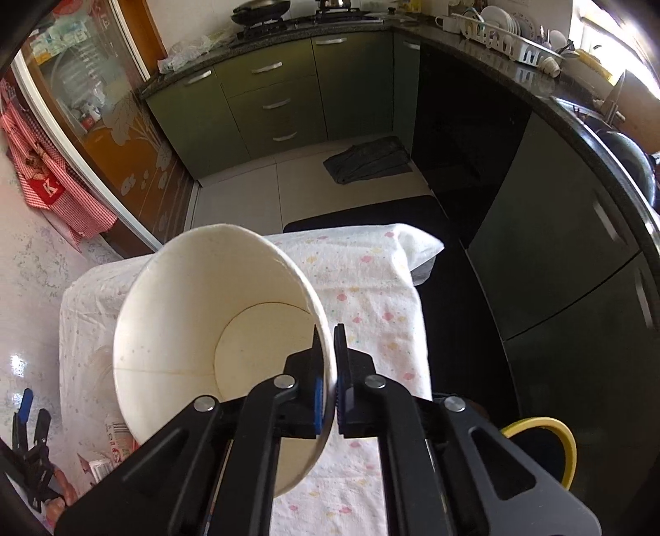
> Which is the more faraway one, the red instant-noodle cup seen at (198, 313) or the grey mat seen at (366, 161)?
The grey mat, by depth.
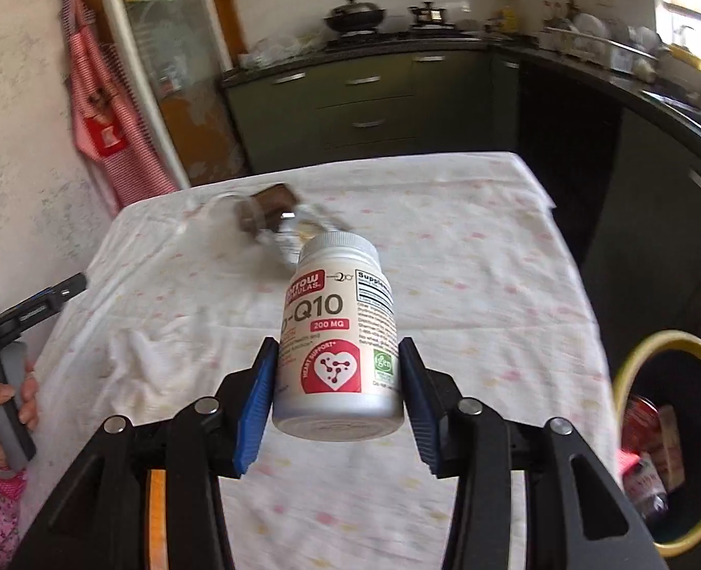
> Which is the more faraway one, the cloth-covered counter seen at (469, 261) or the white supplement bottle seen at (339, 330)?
The cloth-covered counter, by depth.
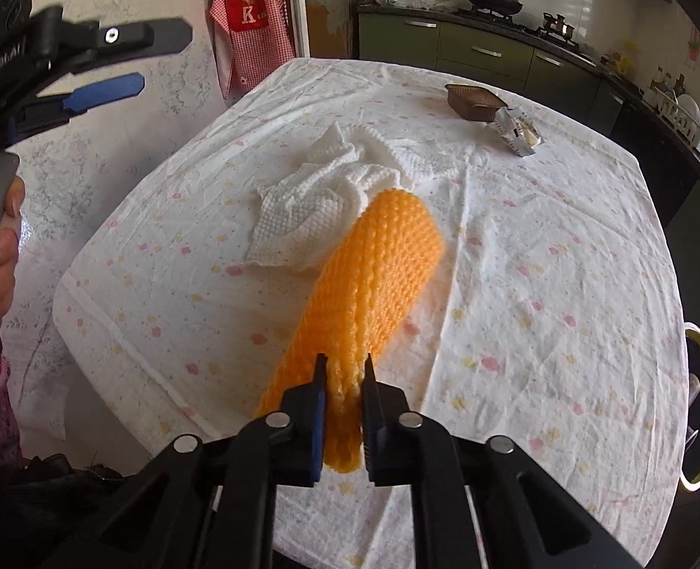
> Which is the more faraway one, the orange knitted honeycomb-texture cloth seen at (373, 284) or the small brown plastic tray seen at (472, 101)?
The small brown plastic tray, by depth.
